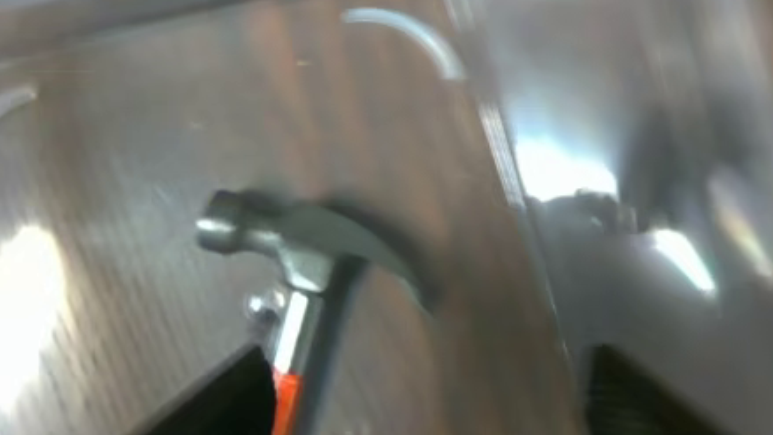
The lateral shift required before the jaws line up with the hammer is 0.032 metres to the left.
